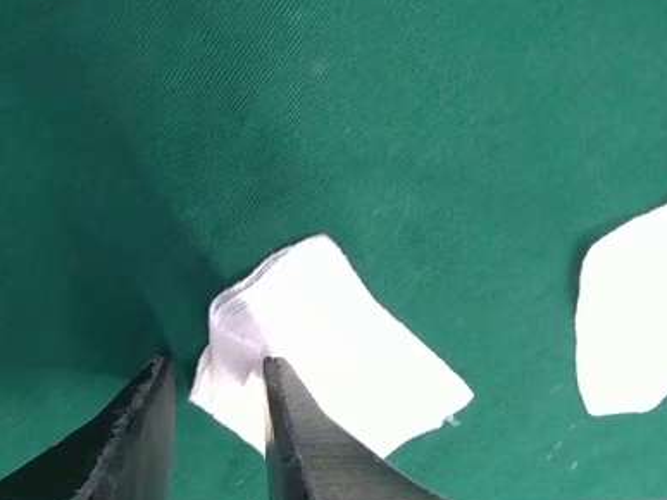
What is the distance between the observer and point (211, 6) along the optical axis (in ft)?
0.36

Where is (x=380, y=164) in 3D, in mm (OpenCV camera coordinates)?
(9, -17, 137)

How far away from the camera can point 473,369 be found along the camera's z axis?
177 millimetres

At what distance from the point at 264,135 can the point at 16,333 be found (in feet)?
0.21

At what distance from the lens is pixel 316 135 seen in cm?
12.9

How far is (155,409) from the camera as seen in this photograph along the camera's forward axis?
0.372ft

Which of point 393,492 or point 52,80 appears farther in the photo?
point 52,80

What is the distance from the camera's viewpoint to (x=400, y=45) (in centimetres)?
12.6

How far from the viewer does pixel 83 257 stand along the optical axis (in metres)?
0.13

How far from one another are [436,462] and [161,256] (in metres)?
0.10

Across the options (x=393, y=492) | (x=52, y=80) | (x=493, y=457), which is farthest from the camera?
(x=493, y=457)

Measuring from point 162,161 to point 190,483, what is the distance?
0.288 feet

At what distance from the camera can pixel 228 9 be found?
0.369ft

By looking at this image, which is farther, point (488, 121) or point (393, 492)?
point (488, 121)

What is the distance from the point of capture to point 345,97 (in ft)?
0.42

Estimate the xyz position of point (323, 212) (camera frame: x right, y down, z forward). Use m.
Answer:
(-0.002, -0.008, 0.139)

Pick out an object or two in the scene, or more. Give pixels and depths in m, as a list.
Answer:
- gauze [342, 352]: 0.160 m

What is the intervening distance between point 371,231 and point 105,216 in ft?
0.18
